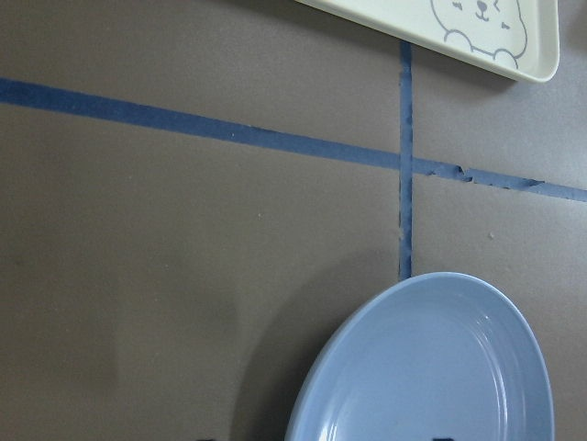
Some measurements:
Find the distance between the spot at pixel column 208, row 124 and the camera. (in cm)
20.4 cm
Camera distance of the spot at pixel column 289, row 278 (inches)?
8.6 in
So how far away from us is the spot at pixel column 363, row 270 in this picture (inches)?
9.5 in
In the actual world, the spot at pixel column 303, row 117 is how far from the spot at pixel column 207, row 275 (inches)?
3.8 in
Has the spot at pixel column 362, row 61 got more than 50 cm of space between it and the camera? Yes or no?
no
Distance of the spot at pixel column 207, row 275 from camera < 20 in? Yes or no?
yes
